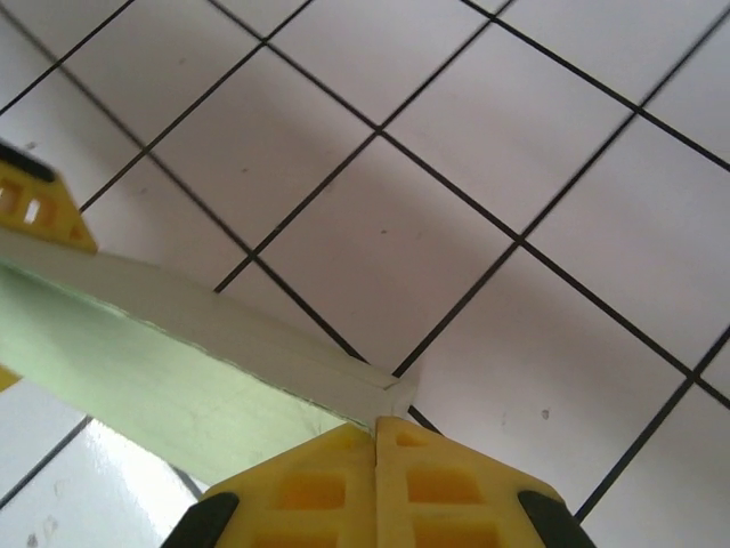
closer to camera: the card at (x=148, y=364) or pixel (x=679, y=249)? The nearer one is the card at (x=148, y=364).
